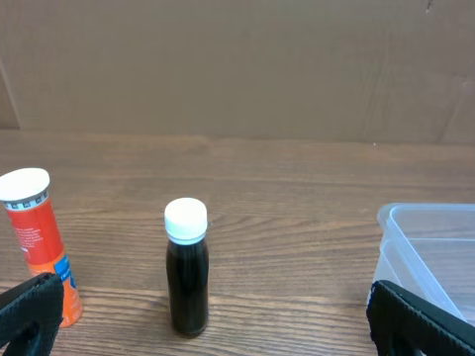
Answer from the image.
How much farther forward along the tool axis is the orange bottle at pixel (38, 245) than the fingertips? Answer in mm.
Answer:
105 mm
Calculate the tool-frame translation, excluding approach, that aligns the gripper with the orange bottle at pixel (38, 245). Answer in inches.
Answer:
4.8 in to the left, then 2.6 in down
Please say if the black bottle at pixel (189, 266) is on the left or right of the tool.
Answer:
left
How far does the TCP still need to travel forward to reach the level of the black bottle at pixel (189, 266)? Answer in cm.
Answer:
10.0 cm
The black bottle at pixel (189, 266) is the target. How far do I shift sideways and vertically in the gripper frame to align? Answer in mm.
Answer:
17 mm to the left, then 78 mm down
